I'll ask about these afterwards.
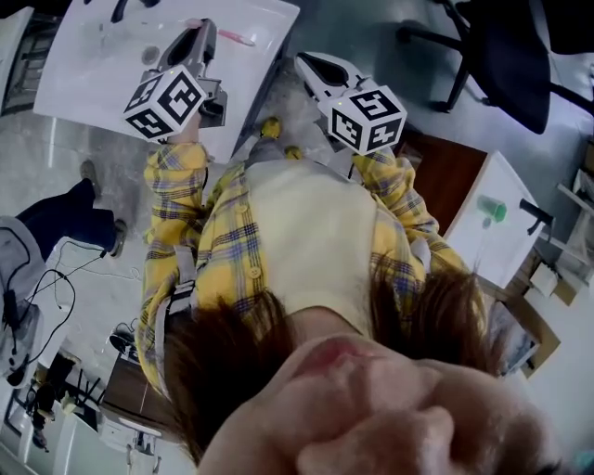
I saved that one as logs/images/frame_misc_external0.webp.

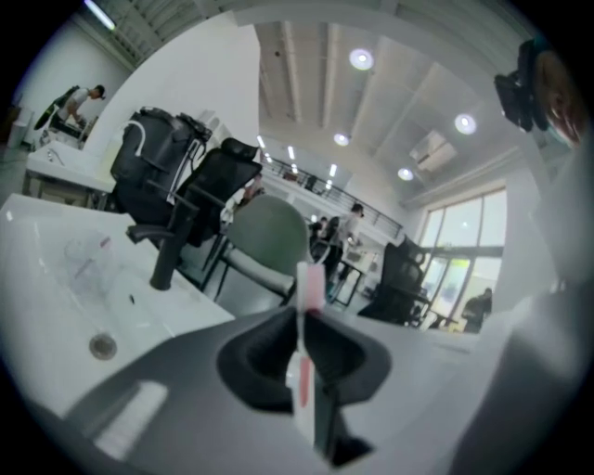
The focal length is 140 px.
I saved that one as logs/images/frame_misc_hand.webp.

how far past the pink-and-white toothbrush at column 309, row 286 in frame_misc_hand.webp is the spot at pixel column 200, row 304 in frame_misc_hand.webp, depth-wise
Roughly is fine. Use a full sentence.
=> From the camera, the spot at pixel column 200, row 304 in frame_misc_hand.webp is more distant than the pink-and-white toothbrush at column 309, row 286 in frame_misc_hand.webp by 14 cm.
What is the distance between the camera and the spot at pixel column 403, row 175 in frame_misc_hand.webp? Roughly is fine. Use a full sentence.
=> Relative to the camera, the spot at pixel column 403, row 175 in frame_misc_hand.webp sits at a depth of 448 cm.
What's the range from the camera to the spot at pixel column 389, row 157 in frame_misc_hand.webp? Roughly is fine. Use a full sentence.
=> The estimated depth of the spot at pixel column 389, row 157 in frame_misc_hand.webp from the camera is 493 cm.
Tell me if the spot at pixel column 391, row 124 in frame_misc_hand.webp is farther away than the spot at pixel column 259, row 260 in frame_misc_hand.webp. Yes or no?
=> Yes
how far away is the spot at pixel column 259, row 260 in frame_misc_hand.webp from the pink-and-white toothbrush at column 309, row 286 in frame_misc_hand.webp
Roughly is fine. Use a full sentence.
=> The pink-and-white toothbrush at column 309, row 286 in frame_misc_hand.webp and the spot at pixel column 259, row 260 in frame_misc_hand.webp are 50 cm apart.
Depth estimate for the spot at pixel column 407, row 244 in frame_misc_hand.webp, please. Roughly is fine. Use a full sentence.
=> From where the picture was taken, the spot at pixel column 407, row 244 in frame_misc_hand.webp is about 93 cm away.
